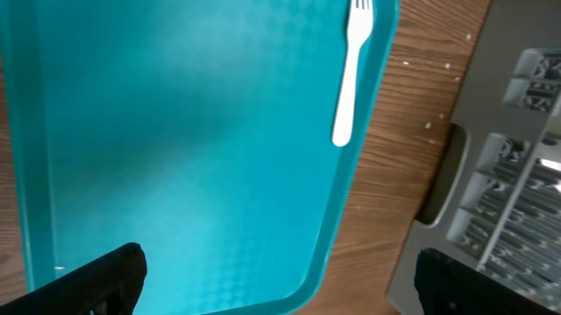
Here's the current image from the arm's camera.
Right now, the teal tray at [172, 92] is 7.5 inches from the gripper tips.
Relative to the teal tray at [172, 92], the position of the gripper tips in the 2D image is lower.
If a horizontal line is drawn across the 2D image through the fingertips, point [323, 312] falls below it.
